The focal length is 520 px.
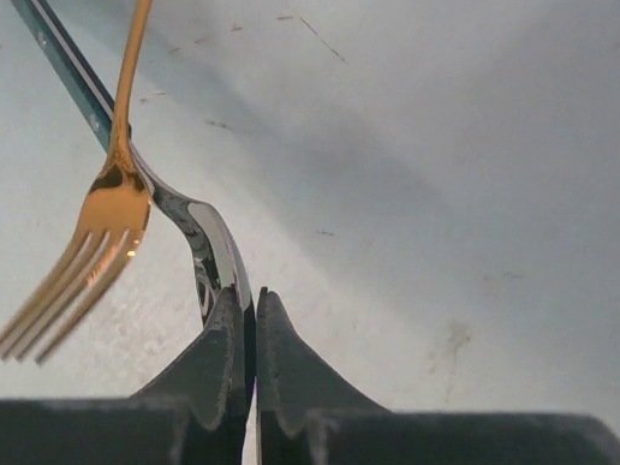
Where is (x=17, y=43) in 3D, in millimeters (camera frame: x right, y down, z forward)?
(-126, -81, 211)

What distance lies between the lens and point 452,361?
0.203 metres

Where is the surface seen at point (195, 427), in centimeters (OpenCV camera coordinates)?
(-0.8, 1.4, 3.7)

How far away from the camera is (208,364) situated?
0.090 m

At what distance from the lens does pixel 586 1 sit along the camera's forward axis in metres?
0.189

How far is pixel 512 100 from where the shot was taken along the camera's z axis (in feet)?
0.636

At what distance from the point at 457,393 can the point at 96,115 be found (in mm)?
180

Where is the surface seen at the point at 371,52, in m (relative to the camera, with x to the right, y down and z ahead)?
(0.022, -0.067, 0.197)

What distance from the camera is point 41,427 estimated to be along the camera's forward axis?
31 millimetres

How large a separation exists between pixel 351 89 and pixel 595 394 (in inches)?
5.66

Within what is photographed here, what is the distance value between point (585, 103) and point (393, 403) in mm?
129

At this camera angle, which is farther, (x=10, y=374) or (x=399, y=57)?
(x=10, y=374)

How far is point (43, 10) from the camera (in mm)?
209

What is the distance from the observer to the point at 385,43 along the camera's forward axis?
19.7cm

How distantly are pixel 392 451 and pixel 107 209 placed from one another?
0.141 metres

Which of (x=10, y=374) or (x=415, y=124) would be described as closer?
(x=415, y=124)

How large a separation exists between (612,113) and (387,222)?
0.085 metres

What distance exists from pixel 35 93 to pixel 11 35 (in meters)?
0.027

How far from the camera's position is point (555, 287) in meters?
0.197

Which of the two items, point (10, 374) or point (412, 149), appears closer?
point (412, 149)

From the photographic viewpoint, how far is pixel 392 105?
0.198 meters
